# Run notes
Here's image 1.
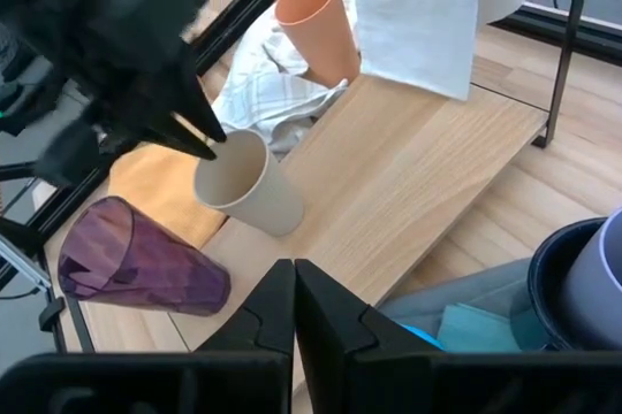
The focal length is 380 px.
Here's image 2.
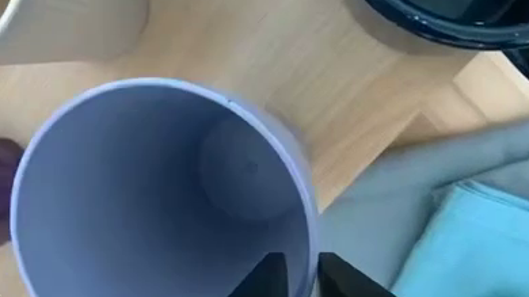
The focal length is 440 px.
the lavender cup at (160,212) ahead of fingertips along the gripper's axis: 5.8 cm
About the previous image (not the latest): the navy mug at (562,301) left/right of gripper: right
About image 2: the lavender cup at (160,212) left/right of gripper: left
